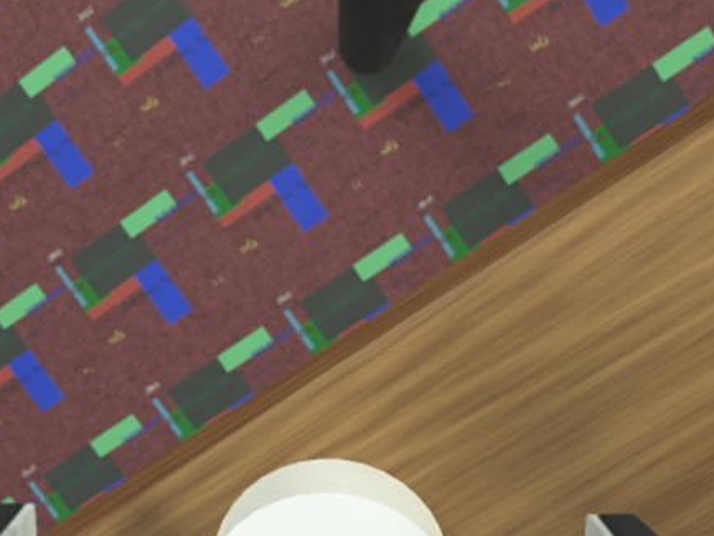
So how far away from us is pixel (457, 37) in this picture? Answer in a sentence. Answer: Pixel (457, 37) lies at roughly 108.4 cm from the camera.
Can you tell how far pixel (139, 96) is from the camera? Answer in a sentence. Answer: The picture puts pixel (139, 96) at a depth of 108.3 cm.
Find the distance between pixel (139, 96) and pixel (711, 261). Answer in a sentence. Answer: Measured point to point, pixel (139, 96) and pixel (711, 261) are 103.6 cm apart.
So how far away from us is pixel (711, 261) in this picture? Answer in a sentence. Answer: Seen from the camera, pixel (711, 261) lies at a depth of 17.3 cm.
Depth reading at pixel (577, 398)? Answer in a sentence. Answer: The distance between the lens and pixel (577, 398) is 17.6 cm.
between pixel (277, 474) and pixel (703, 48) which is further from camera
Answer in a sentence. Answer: Comparing pixel (277, 474) with pixel (703, 48), the object at greater depth is pixel (703, 48).
